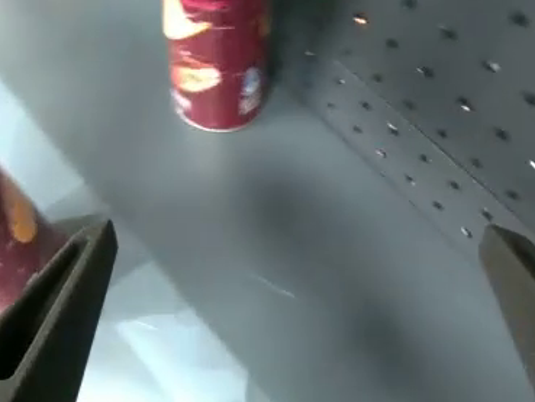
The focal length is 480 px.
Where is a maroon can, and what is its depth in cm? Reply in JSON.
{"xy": [216, 21], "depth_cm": 25.7}
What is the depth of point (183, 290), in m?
0.301
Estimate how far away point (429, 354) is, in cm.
29.7
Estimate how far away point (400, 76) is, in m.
0.267
